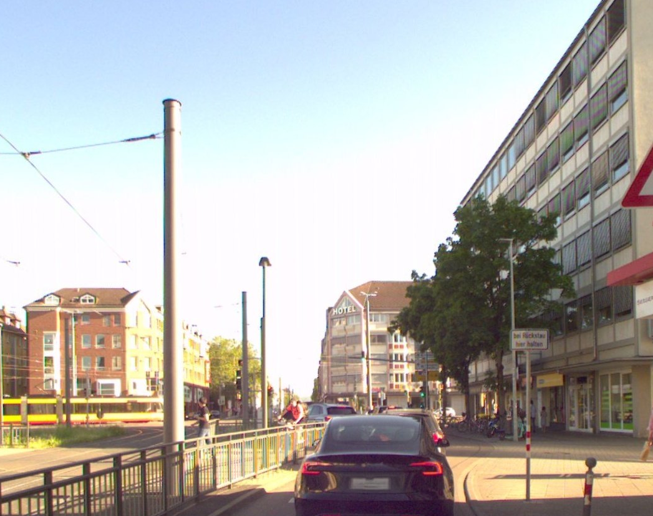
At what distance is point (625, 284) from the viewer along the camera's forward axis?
32.0ft

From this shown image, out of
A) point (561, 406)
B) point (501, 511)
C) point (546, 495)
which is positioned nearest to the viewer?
point (501, 511)

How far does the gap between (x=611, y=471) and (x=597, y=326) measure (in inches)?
701

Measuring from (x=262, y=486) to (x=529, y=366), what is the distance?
103 feet

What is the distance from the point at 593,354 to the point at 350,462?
87.8 ft

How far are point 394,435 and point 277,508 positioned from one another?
320 centimetres

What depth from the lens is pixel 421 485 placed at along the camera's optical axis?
6.10 metres

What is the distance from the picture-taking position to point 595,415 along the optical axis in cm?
2808

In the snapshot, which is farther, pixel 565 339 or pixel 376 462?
pixel 565 339

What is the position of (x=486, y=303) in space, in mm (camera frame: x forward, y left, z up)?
(29969, -7819, -2259)

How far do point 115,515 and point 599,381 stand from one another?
27.6 m

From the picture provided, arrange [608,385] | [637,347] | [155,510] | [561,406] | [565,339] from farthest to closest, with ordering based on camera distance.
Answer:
[561,406]
[565,339]
[608,385]
[637,347]
[155,510]

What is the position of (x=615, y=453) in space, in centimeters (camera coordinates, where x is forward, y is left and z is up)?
(1773, -888, -585)

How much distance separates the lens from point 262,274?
13.3 m

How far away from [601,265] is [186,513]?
2664 cm

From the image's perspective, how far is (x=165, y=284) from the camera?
399 inches

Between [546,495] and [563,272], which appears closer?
[546,495]

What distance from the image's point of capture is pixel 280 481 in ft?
36.3

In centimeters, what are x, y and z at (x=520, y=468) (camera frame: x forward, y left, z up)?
(1354, -458, -482)

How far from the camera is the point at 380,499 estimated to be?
19.6ft

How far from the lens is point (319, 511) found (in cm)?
607

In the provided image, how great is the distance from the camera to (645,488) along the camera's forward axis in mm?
9833
